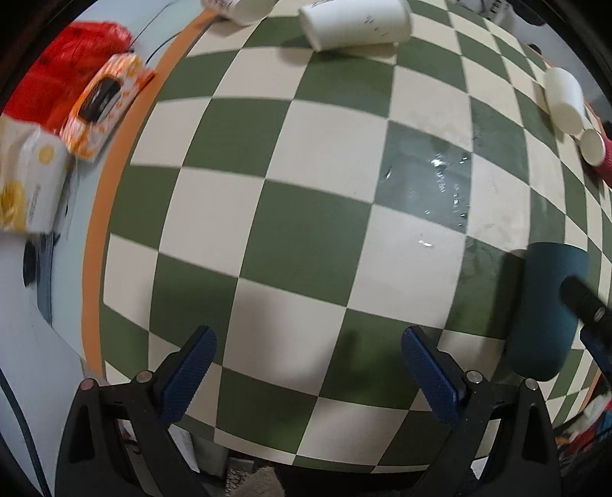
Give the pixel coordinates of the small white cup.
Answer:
(239, 9)

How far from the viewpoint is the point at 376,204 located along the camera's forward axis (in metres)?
0.16

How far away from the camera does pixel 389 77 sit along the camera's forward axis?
0.504 feet

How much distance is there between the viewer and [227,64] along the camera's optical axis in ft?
0.55

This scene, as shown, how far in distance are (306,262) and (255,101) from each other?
5.67 inches

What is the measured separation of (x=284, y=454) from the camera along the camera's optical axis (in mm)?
160

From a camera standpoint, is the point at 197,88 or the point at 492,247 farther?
the point at 197,88

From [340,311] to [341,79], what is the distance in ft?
0.63

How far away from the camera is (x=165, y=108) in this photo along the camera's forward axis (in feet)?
0.56

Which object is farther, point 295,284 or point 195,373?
point 295,284

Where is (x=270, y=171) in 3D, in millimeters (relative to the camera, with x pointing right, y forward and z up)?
(-26, 162, 64)

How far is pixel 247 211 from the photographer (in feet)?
0.54

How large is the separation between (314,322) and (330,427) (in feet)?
0.32

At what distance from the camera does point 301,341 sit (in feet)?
0.52

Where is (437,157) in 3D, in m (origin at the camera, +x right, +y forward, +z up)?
(0.103, 0.151, 0.080)

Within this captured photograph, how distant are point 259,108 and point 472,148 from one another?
18.6cm

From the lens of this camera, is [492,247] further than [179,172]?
No

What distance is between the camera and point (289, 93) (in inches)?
6.34
